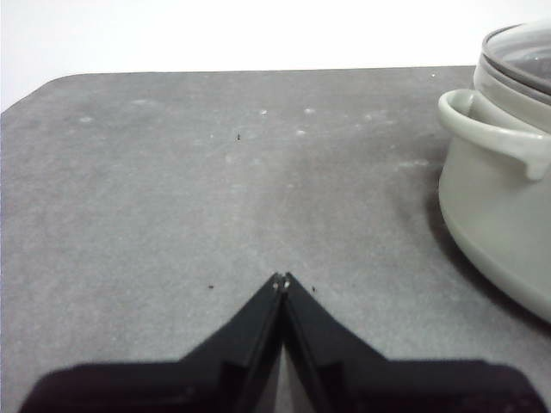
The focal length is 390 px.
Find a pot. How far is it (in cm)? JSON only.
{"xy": [504, 172], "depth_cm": 22.1}
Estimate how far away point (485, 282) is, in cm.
27.5
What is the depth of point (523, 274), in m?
0.224
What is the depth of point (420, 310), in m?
0.256
